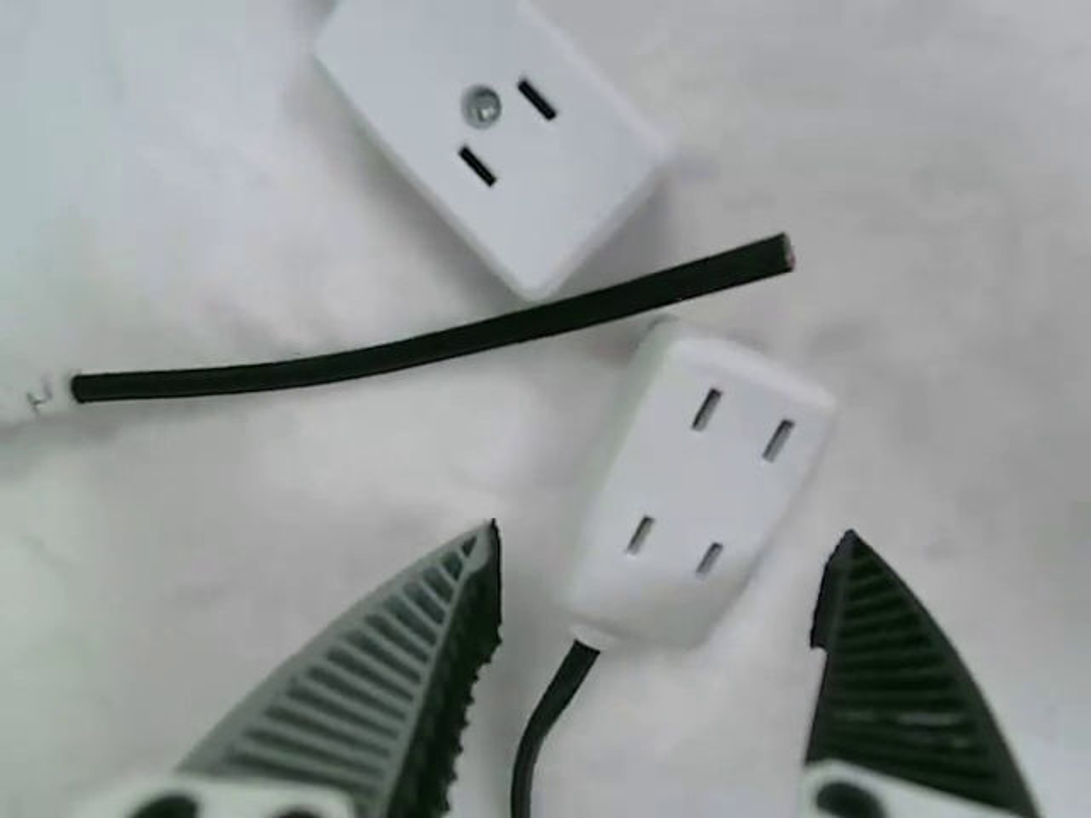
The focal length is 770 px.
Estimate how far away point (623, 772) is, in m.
0.151
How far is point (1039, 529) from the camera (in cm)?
13.0
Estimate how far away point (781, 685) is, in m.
0.144
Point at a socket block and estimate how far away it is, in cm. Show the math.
Location: (703, 486)
Opposite edges: (597, 467), (769, 541)
Apparent size = sqrt((769 - 597)**2 + (541 - 467)**2) = 187 px
True size ~ 3.2 cm
Depth = focal length * true size / apparent size = 770 * 3.2 / 187 = 13.2 cm
